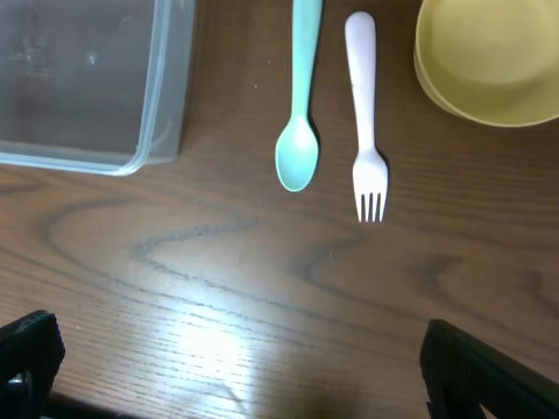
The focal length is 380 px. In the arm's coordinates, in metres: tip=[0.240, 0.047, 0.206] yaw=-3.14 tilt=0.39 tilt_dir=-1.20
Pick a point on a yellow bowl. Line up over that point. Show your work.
Yellow bowl: at (514, 54)
Where the gripper would land: (275, 233)
Error right in the image ≈ 0.171 m
Error up in the image ≈ 0.137 m
Image right, in the arm's axes = (cos(yaw), sin(yaw)) = (cos(-3.14), sin(-3.14)) = (-1.000, -0.002)
Image up, in the arm's axes = (-sin(yaw), cos(yaw)) = (0.002, -1.000)
Move = error right * image right + error up * image up = 0.171 * (-1.000, -0.002) + 0.137 * (0.002, -1.000) = (-0.171, -0.137) m
Goal = tip + move = (0.240, 0.047) + (-0.171, -0.137) = (0.069, -0.090) m
Length of the move = sqrt((-0.171)^2 + (-0.137)^2) = 0.219 m
Lined up already (within 0.02 m)? 0.219 >= 0.02, so no
